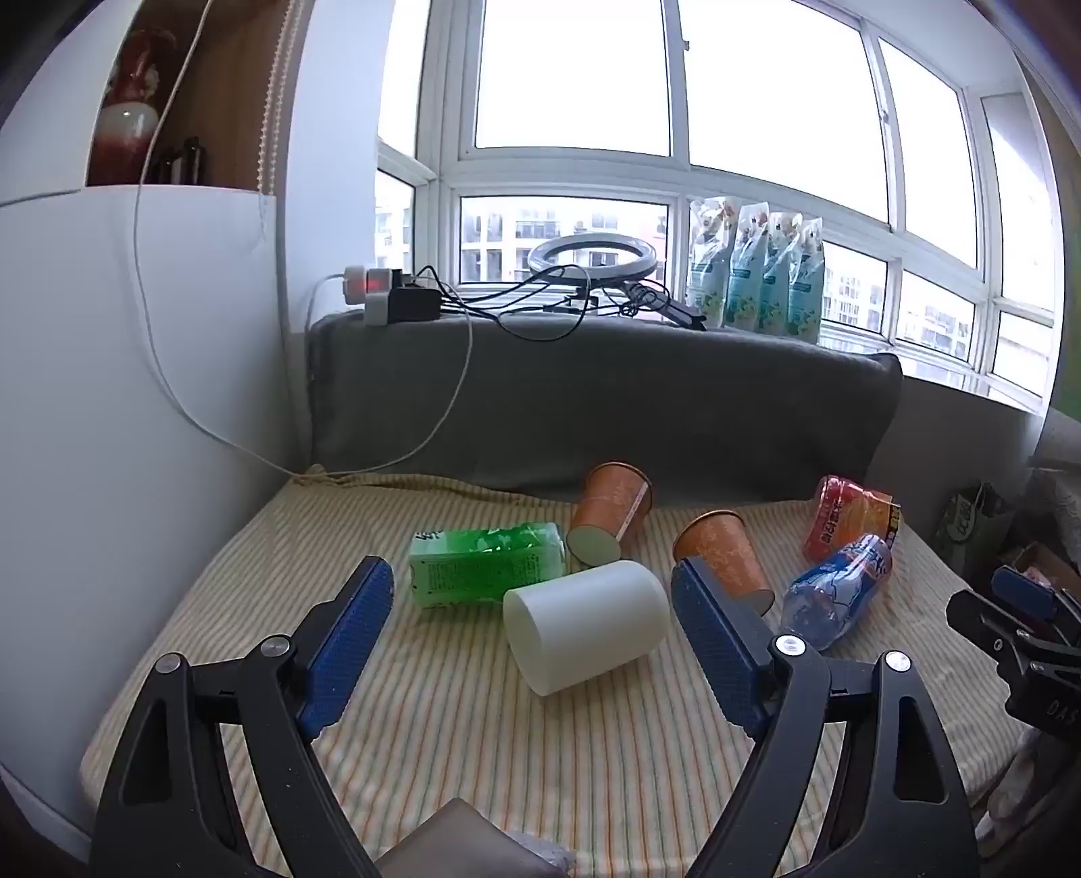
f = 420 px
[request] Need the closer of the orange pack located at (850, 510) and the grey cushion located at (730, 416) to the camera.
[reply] the orange pack
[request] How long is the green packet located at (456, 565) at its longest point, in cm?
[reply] approximately 11.3 cm
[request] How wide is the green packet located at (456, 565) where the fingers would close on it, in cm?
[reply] approximately 5.5 cm
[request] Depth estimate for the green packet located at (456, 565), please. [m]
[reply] approximately 0.293 m
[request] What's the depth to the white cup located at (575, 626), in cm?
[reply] approximately 22.5 cm
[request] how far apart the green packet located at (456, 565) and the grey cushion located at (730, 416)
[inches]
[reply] approximately 14.7 in
